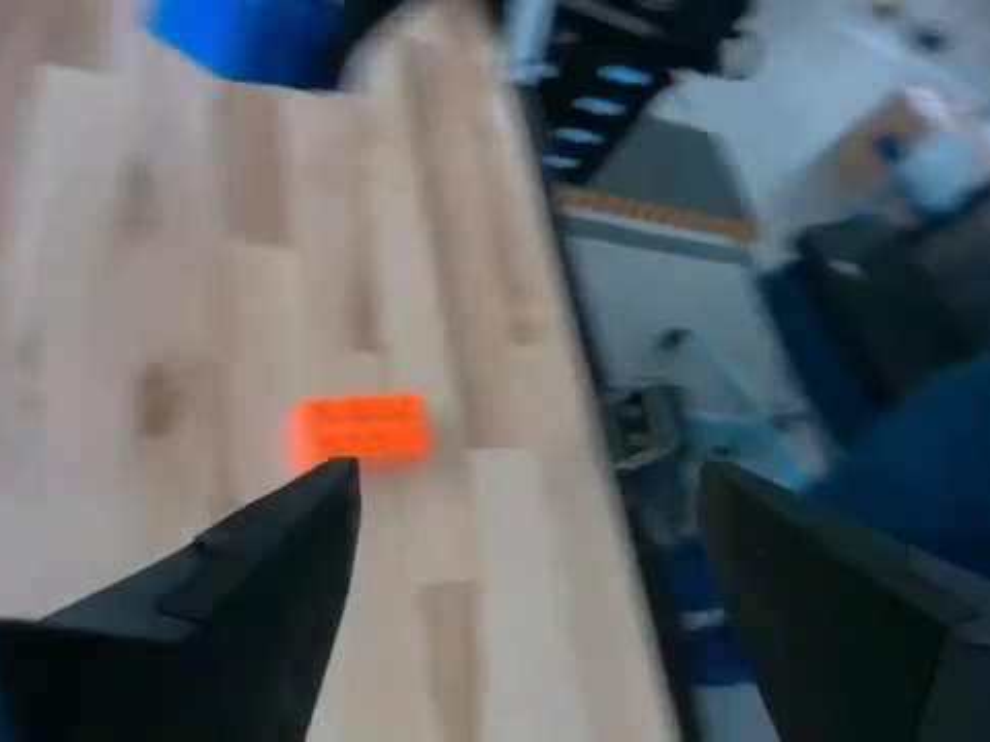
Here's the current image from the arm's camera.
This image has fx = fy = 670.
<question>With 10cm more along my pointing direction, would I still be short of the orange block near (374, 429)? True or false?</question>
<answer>True</answer>
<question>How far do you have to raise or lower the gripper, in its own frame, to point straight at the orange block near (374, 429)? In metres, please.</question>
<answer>Shift 0.082m down.</answer>
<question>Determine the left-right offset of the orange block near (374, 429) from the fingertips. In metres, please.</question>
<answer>Best guess: 0.064m left.</answer>
